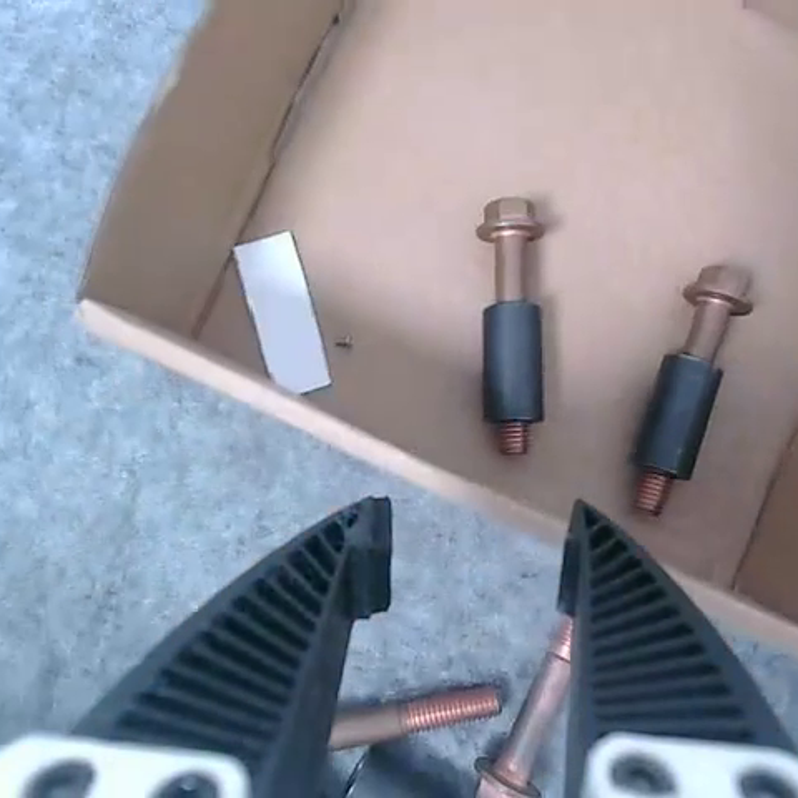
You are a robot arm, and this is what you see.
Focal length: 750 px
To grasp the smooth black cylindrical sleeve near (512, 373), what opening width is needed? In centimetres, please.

1.7 centimetres

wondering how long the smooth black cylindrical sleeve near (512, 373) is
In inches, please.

1.4 inches

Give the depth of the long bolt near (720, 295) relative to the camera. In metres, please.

0.220 metres

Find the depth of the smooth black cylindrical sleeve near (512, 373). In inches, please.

8.6 inches

